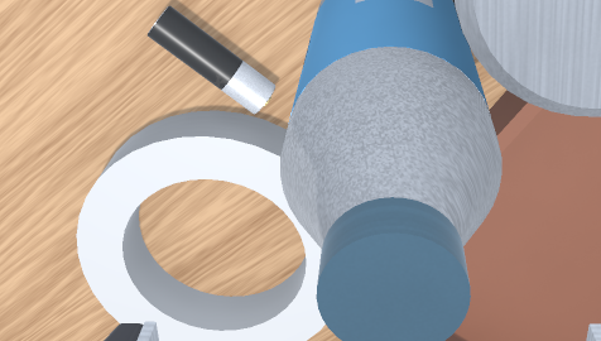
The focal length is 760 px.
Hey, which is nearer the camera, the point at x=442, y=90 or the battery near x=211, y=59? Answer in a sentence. The point at x=442, y=90 is closer.
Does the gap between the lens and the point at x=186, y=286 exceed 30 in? nope
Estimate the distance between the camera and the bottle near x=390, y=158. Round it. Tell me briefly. Maybe 6 in.
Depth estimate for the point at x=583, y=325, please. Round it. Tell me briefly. 14 in, roughly.
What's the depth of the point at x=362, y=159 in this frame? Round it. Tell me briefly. Close to 6 in.
